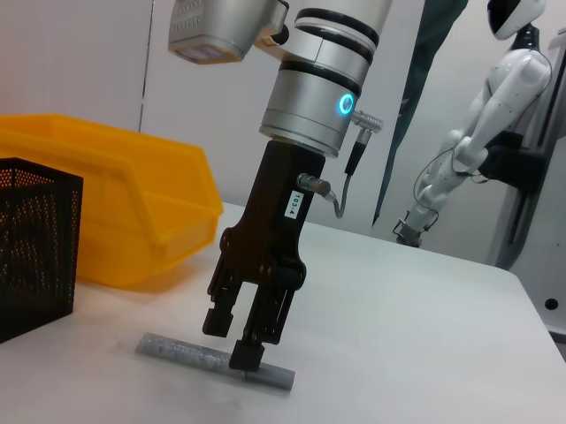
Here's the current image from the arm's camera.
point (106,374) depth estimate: 35.6 cm.
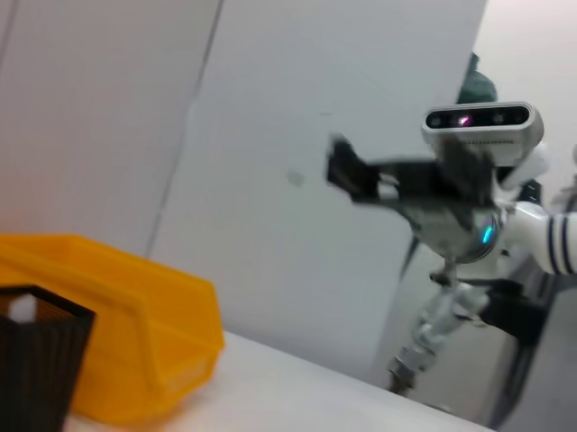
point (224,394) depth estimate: 61.1 cm.
